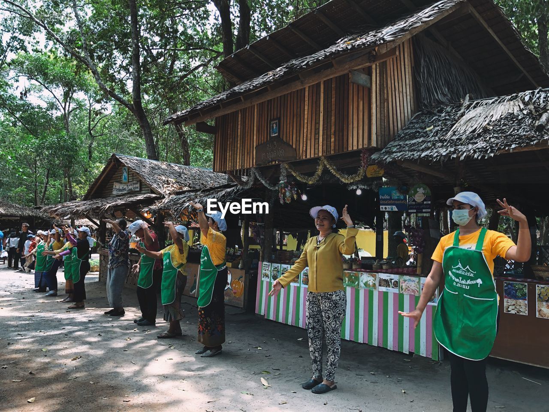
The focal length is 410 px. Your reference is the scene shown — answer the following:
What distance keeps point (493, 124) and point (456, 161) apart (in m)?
0.62

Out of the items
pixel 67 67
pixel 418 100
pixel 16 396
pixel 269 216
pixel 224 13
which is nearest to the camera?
pixel 16 396

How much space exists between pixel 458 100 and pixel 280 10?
7.17 m

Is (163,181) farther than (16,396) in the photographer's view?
Yes

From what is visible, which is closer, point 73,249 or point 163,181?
point 73,249

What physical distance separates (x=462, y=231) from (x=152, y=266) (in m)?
5.64

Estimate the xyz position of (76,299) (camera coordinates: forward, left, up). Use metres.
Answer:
(9.33, 4.55, -2.16)

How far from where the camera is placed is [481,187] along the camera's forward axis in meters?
7.58

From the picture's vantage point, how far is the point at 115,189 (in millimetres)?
15055

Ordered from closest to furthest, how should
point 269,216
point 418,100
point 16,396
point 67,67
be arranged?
point 16,396 < point 418,100 < point 269,216 < point 67,67

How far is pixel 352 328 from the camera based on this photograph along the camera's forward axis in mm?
6523

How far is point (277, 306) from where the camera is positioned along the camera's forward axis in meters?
7.89

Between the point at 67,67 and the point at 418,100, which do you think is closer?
the point at 418,100

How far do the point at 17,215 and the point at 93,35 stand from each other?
1625cm

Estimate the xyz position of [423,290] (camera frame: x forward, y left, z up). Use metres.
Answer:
(3.32, -1.23, -0.69)

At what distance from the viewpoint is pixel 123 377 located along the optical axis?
4.71 metres

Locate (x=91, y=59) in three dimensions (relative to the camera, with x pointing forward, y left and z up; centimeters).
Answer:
(1530, 692, 551)

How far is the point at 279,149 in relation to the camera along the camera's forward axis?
7730mm

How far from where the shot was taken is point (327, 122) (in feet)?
22.7

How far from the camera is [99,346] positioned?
6020 millimetres

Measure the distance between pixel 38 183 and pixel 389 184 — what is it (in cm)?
3225

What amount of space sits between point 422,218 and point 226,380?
3.78 metres

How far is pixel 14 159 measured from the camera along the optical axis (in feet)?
92.4
